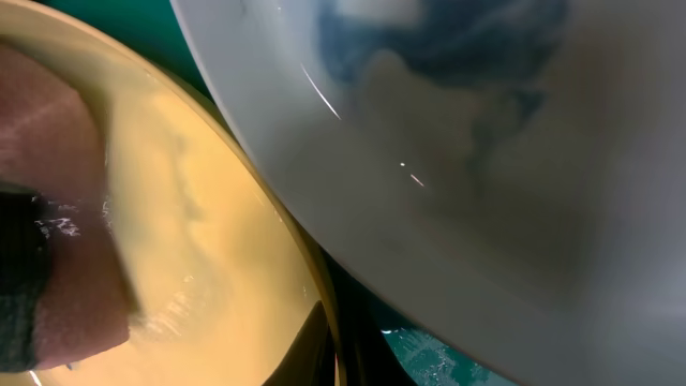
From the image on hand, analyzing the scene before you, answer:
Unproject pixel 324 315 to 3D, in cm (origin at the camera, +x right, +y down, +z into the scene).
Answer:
(-0.4, 2.9, 8.1)

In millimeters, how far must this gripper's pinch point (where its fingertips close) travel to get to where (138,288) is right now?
71

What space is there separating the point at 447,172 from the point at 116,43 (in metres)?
0.089

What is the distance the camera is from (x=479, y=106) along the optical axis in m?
0.073

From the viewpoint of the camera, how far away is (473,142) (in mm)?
76

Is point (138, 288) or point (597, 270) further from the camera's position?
point (138, 288)

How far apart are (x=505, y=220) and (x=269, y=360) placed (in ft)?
0.255

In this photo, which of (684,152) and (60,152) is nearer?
(684,152)

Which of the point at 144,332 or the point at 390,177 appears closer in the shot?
the point at 390,177

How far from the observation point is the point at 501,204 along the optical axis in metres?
0.080

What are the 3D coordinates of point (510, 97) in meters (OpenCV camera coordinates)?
(0.035, -0.019, 0.070)

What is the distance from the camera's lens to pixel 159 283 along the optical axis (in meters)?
0.113

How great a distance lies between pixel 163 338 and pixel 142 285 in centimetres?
2.0

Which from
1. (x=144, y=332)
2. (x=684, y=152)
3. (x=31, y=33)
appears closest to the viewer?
(x=684, y=152)

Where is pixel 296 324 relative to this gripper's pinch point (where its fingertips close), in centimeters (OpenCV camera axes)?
(-1.2, 0.2, 0.2)

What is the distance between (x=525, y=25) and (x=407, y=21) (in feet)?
0.074

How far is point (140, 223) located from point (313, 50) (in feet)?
0.251

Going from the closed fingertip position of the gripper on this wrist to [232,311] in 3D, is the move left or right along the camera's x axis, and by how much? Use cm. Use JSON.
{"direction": "left", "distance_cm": 3.3}

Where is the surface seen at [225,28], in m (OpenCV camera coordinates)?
(-0.025, -0.036, 0.077)

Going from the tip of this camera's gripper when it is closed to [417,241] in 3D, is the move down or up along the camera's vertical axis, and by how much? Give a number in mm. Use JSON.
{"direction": "up", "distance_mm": 23}

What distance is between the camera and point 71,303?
10.9 centimetres

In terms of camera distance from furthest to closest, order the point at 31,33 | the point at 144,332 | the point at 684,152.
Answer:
the point at 144,332, the point at 31,33, the point at 684,152

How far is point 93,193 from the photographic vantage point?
0.359 ft

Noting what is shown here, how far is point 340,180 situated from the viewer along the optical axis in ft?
0.274

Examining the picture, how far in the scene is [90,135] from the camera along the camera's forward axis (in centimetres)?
10.4

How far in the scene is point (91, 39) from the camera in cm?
8.9

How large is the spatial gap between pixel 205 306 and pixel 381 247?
2.45 inches
